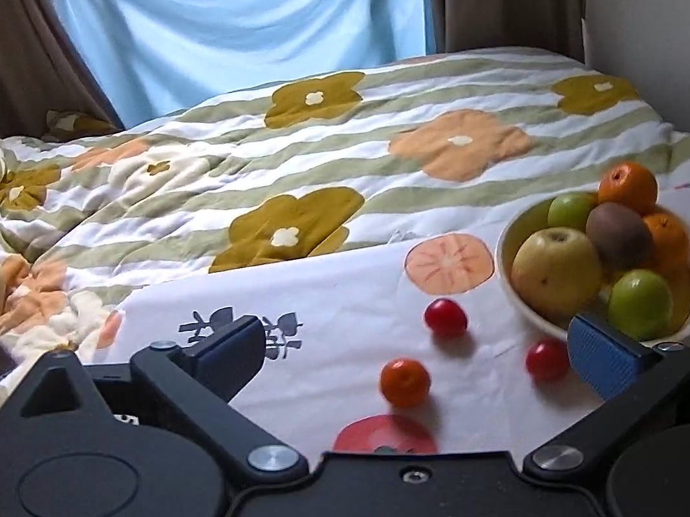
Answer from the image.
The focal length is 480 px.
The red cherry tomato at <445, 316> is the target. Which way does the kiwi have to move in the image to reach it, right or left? left
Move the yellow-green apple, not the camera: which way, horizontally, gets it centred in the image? left
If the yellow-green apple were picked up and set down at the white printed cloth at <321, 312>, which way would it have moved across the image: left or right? left
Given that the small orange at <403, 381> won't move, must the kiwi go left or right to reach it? left
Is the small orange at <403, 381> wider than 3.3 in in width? No
